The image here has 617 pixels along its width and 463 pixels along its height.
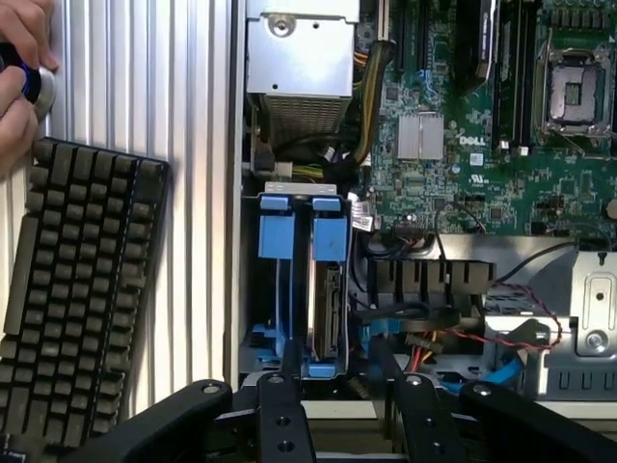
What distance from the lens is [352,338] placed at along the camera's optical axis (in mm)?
260

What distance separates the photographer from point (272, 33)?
222mm

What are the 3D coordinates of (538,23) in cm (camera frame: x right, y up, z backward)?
(22.9, 21.1, -37.2)

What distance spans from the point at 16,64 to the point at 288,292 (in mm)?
325

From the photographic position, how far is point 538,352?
24.4 cm

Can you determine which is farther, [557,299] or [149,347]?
[149,347]

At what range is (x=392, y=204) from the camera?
0.378 m

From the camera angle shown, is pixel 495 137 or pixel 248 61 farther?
pixel 495 137

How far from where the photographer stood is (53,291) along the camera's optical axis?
358mm

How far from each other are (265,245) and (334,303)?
0.058m

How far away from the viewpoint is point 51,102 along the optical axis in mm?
380

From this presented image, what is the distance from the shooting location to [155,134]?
39.0 cm

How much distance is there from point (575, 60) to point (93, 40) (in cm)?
48.7

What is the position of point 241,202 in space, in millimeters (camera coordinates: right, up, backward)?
(-40, 20, -227)

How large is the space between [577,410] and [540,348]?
0.112 m

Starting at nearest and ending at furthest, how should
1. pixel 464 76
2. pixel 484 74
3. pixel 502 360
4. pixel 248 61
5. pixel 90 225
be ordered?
pixel 248 61 → pixel 502 360 → pixel 484 74 → pixel 464 76 → pixel 90 225

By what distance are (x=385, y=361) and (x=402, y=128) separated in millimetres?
290

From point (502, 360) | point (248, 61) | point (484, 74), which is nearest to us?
point (248, 61)

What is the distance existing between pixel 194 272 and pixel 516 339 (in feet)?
0.986

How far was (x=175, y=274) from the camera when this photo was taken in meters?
0.398

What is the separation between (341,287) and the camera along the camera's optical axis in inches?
9.79

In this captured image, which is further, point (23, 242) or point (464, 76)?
point (23, 242)

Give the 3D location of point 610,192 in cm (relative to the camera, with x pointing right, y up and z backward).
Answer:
(31.1, 4.5, -38.5)
